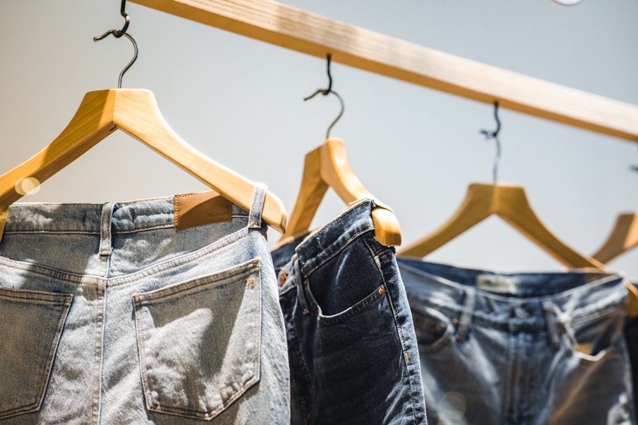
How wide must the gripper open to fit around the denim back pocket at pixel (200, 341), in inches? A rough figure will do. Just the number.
6

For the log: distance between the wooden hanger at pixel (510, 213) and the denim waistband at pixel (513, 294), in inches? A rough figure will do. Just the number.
5

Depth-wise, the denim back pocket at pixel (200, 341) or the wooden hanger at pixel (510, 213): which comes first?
denim back pocket

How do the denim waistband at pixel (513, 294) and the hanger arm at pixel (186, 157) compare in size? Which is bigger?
denim waistband

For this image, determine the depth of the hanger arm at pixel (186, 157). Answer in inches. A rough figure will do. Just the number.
37

